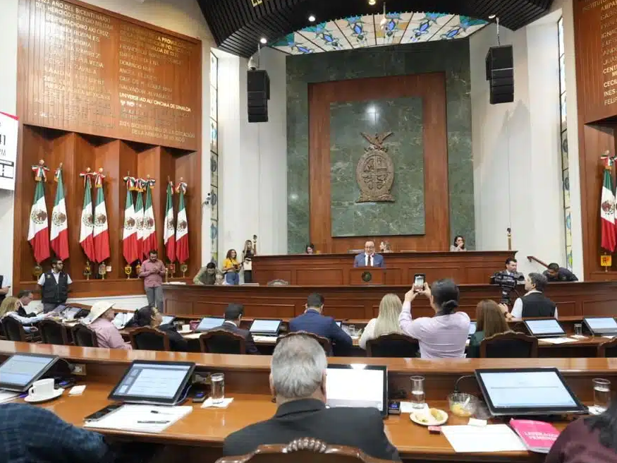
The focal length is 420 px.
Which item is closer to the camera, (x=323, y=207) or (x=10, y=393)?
(x=10, y=393)

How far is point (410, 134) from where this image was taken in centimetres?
1098

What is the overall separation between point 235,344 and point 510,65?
295 inches

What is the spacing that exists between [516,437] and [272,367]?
930mm

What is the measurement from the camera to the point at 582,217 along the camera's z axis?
7.61 meters

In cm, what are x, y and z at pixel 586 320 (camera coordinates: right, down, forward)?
(288, 92, 412)

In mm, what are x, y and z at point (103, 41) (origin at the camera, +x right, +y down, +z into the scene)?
(-3783, -3502, 8136)

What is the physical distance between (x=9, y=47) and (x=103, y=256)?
12.0 ft

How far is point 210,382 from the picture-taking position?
2.14 m

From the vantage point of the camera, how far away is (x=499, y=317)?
3124mm

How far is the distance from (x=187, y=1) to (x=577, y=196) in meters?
8.88

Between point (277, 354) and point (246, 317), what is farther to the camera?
point (246, 317)

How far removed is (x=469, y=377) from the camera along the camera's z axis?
190cm

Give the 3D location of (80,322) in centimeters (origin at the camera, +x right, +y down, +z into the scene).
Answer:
(-224, 90, 418)

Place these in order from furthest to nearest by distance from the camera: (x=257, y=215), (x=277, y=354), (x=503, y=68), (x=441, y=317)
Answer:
(x=257, y=215) → (x=503, y=68) → (x=441, y=317) → (x=277, y=354)

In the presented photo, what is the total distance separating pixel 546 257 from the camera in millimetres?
8355

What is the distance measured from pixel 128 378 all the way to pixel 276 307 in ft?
12.4

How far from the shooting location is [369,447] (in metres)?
1.04

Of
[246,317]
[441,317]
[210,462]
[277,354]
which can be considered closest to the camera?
[277,354]

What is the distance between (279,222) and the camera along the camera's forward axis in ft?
37.2

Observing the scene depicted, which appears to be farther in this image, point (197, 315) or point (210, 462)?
point (197, 315)

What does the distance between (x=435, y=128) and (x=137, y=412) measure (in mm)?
10543

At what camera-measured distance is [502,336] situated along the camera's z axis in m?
2.94
